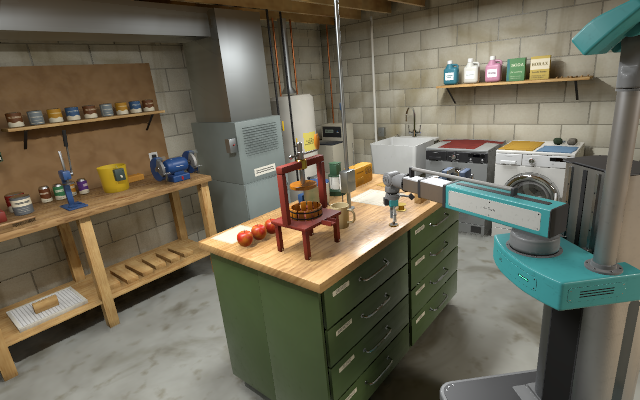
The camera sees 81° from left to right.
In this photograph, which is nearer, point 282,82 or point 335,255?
point 335,255

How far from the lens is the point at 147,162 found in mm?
3400

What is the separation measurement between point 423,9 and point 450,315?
3.17 m

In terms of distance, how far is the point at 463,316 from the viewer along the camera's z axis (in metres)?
2.53

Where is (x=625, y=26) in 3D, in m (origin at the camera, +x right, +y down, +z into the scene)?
(0.689, -0.391, 0.853)

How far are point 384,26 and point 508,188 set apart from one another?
3.66 metres

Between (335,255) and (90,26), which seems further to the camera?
(90,26)

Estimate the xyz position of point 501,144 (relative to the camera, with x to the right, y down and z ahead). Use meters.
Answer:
(1.782, -0.545, 3.716)

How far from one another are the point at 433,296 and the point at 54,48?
317.5 cm

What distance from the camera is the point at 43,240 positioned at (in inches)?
113.66

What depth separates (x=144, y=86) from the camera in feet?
10.80

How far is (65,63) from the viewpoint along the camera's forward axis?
284.4 centimetres

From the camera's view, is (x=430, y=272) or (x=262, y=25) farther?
(x=262, y=25)

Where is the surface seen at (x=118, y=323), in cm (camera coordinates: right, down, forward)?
(-148.1, 90.8, 278.3)

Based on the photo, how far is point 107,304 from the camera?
8.873ft

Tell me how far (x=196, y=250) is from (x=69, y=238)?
96.7 centimetres

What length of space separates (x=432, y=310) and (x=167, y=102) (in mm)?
2871

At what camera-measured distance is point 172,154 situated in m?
3.59

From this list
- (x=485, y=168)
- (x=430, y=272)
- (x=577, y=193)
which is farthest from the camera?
(x=485, y=168)

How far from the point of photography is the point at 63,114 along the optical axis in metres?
2.86

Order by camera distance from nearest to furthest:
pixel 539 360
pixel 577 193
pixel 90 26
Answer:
1. pixel 577 193
2. pixel 539 360
3. pixel 90 26

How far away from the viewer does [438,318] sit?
252.8 cm

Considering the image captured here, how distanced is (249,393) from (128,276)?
149.1cm
